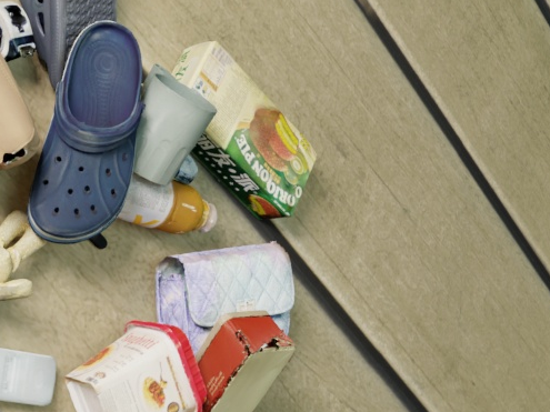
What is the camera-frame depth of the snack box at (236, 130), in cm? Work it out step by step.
Edge pixels: (174, 63), (299, 200)
Physical size parallel to the image plane ≈ 24.3 cm
Size in the image = √((299 − 174)² + (200 − 63)²) = 185 px
Focal length ≈ 1020 px
Depth = focal length × physical size / size in the image = 1020 × 24.3 / 185 = 134.0 cm
